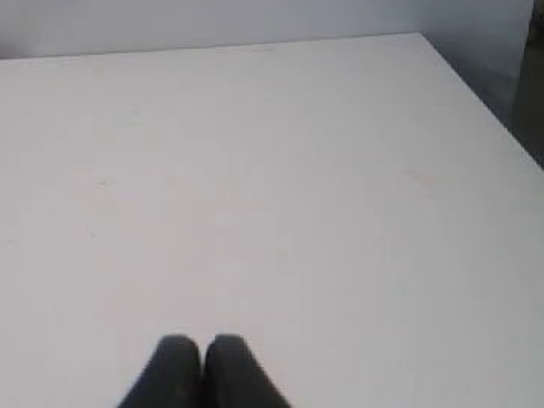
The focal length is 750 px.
- the camera and the spot at (54, 25) more than 1 meter apart?
[1] No
[2] Yes
- 1
- the camera and the spot at (87, 387) more than 0.1 meters apart?
[1] No
[2] Yes
- 2
- the camera and the spot at (305, 61) more than 0.4 meters apart?
[1] Yes
[2] No
- 1
- the camera and the spot at (115, 142) more than 1 meter apart?
[1] No
[2] Yes
- 1
- the camera and the spot at (496, 184) more than 1 meter apart?
[1] No
[2] Yes
- 1
- the camera and the spot at (145, 89) more than 1 meter apart?
[1] No
[2] Yes
- 1
